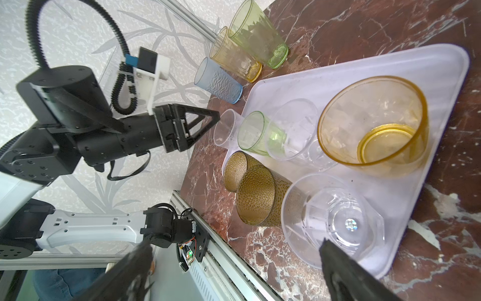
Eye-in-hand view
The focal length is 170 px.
| jaws-to-tray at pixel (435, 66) translation | Right by 23 centimetres; up by 8 centimetres; forward by 16 centimetres |
